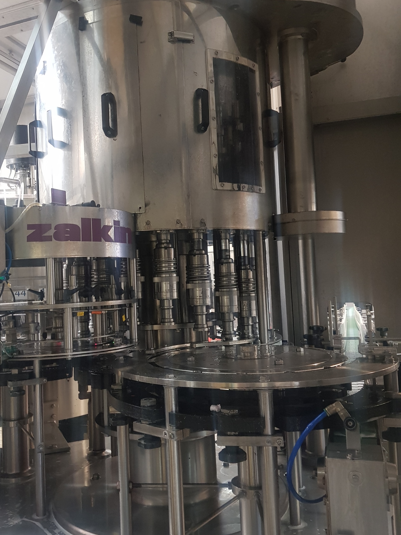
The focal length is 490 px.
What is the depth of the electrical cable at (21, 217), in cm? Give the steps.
Opposite edges: (5, 232), (42, 203)
Real span ≈ 15.8 cm
Apparent span = sqrt((42 - 5)^2 + (232 - 203)^2) = 47 px
Distance = focal length * real span / apparent span = 490 * 15.8 / 47 = 164.7 cm
